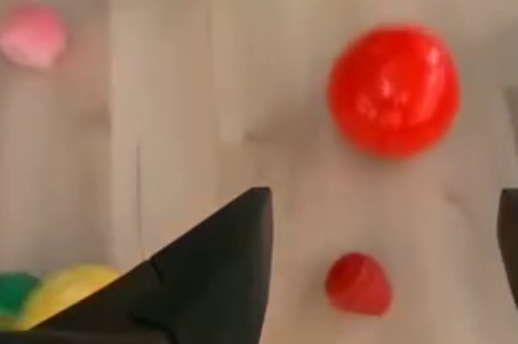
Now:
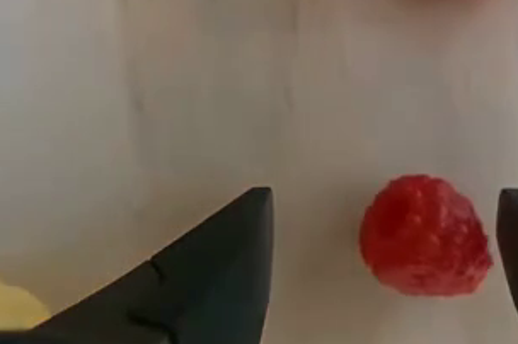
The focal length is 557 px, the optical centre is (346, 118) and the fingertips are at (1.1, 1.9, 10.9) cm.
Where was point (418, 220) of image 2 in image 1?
[352, 274]
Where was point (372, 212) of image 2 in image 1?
[332, 270]
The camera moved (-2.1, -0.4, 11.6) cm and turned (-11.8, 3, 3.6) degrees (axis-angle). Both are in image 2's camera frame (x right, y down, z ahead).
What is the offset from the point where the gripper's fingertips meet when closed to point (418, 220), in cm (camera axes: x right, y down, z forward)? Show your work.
Match in image 1: (352, 274)
Lens distortion: small
Corrected for the turn = (352, 274) rotated by (11.8, -3, -3.6) degrees = (329, 156)
Shift in x = 329 − 418 = -89 px
Pixels from centre = 329 − 346 = -17 px
Depth = (focal length × move right − pixels from centre × move ahead) ÷ shift = (557 × (-2.1) − (-17) × 11.6) ÷ (-89) = (-1169.7 − (-197.2)) ÷ (-89) = -972.5 ÷ (-89) = 10.9 cm
Right of the camera = (x − centre x) × depth ÷ focal length = (418 − 346) × 10.9 ÷ 557 = 1.4 cm
Down from the camera = (y − centre y) × depth ÷ focal length = (220 − 118) × 10.9 ÷ 557 = 2.0 cm
Offset = (right, down, depth) − fingertips = (1.4, 2.0, 10.9) − (1.1, 1.9, 10.9) = (0.3, 0.1, 0.0) cm
Would the fingertips close on that exact spot? yes
